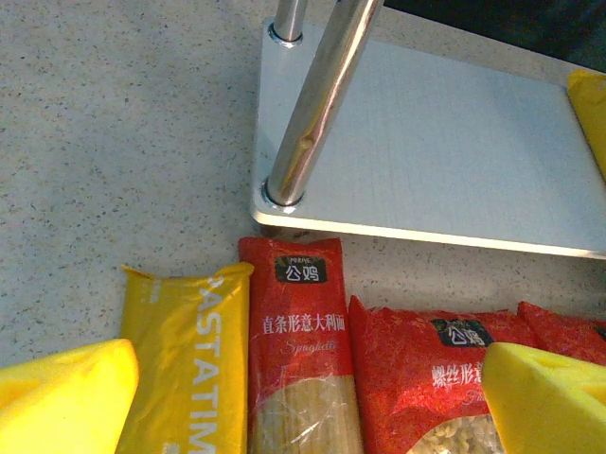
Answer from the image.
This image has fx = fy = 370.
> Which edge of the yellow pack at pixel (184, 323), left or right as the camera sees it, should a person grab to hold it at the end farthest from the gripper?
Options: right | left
left
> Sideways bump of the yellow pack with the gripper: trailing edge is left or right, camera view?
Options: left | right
right
